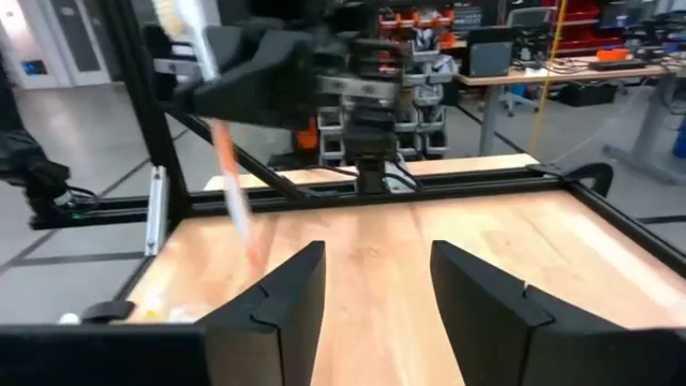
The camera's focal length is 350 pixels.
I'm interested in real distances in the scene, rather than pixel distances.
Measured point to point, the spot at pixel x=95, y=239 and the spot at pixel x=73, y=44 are 397.9 cm apart.
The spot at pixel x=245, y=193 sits 68.0 cm from the camera.
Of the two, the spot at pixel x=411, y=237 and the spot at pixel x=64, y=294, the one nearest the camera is the spot at pixel x=411, y=237.
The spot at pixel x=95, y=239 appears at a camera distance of 212.2 cm.
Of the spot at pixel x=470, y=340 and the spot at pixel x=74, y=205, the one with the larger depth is the spot at pixel x=74, y=205.
